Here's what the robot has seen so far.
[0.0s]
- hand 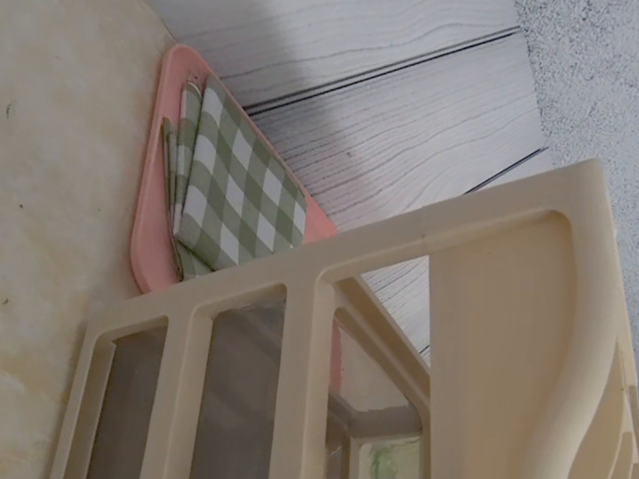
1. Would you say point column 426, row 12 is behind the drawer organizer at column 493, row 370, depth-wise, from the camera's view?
Yes
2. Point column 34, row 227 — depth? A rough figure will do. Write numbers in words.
Thirty-four centimetres
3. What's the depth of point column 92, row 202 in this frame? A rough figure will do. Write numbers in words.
Thirty-nine centimetres
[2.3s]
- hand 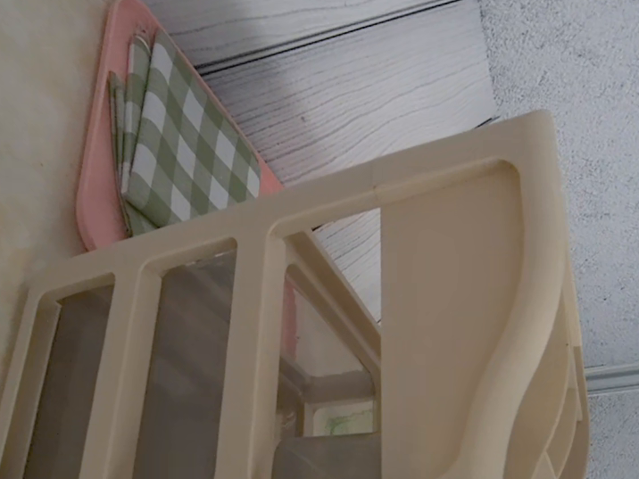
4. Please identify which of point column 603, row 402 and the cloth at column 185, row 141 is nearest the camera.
The cloth at column 185, row 141
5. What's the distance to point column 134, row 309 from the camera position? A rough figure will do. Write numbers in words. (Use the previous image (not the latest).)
Thirty-three centimetres
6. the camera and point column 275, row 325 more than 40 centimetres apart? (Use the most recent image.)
No
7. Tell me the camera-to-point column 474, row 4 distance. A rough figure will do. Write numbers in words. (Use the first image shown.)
Forty-nine centimetres
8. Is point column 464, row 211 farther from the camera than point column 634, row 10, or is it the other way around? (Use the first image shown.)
Point column 634, row 10
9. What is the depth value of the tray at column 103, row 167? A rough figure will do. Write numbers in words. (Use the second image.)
Forty-three centimetres
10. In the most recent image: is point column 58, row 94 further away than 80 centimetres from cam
No
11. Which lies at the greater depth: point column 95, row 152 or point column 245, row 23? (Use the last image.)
Point column 245, row 23
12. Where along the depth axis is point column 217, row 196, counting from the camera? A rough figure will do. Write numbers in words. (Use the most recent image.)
Fifty-four centimetres
